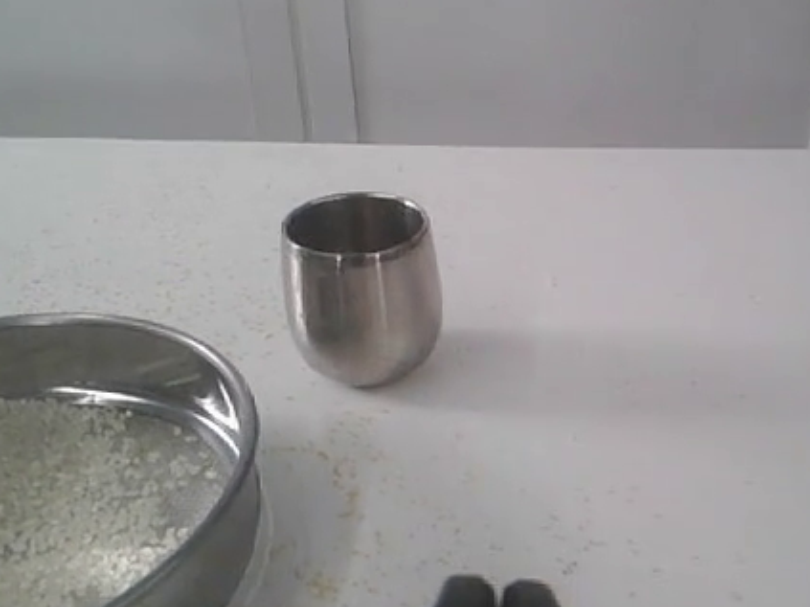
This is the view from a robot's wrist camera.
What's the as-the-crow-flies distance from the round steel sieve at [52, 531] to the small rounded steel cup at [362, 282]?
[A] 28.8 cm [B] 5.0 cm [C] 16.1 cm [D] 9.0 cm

[C]

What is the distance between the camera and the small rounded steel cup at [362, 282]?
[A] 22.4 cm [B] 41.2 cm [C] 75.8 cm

[B]

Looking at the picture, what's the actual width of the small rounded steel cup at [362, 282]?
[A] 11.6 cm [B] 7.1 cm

[B]

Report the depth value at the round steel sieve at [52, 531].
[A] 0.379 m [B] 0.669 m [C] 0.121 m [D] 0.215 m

[A]

